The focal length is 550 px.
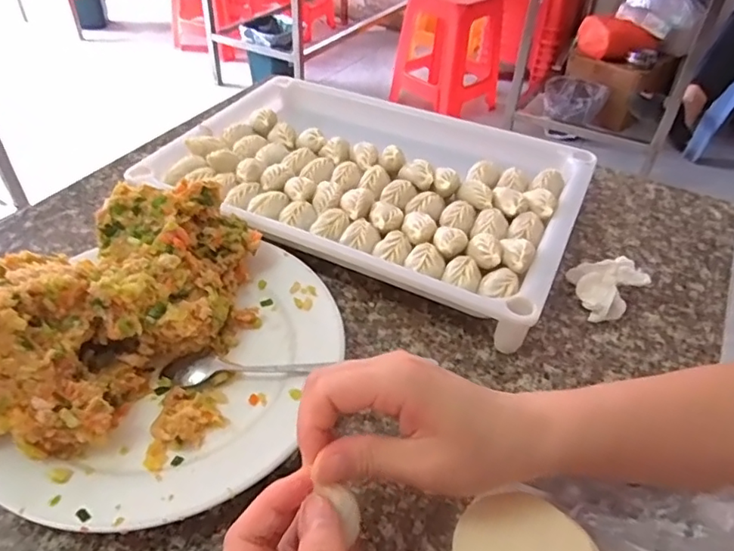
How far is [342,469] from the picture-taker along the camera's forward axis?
0.819ft

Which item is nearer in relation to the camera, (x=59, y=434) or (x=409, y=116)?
(x=59, y=434)

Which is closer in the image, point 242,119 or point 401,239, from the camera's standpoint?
point 401,239

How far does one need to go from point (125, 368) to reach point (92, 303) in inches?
1.84

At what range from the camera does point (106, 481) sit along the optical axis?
0.31 metres

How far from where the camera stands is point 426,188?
0.51 metres

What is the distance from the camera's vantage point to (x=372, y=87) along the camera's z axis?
2.54m

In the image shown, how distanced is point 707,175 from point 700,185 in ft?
0.15

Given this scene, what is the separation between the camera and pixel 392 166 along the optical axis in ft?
1.75

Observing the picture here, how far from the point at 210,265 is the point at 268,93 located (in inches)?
12.55

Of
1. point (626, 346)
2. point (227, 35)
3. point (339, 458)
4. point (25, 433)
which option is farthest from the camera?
point (227, 35)

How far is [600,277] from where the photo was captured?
17.72 inches

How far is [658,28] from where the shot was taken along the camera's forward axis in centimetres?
218.3

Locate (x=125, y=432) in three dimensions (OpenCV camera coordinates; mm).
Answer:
(-153, 99, 343)

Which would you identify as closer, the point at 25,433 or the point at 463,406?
the point at 463,406

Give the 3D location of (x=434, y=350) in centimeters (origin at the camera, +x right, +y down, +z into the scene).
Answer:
(5.1, 5.6, 41.7)

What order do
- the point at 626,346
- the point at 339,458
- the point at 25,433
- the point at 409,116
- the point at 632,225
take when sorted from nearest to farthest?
the point at 339,458 → the point at 25,433 → the point at 626,346 → the point at 632,225 → the point at 409,116

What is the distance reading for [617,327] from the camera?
0.44 meters

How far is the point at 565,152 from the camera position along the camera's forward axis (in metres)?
0.56

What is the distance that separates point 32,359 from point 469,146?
0.46m

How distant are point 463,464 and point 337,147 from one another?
1.209ft

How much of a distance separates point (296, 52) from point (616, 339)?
202.7cm

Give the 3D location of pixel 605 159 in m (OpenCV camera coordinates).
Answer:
(0.887, -0.432, 2.075)
